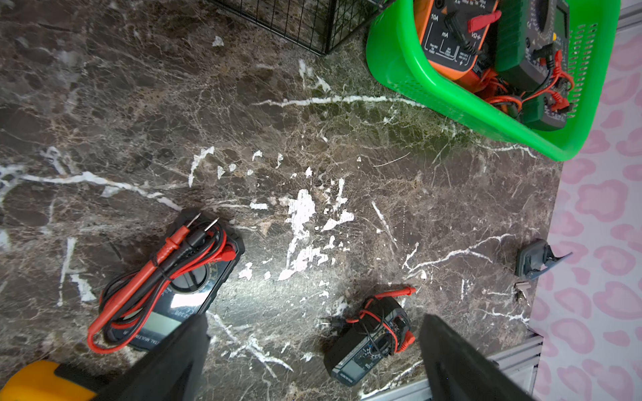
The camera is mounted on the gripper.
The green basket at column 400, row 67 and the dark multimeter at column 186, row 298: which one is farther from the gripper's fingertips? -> The green basket.
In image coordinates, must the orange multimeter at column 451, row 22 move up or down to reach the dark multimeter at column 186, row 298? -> Down.
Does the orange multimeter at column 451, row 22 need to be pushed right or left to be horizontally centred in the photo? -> Left.
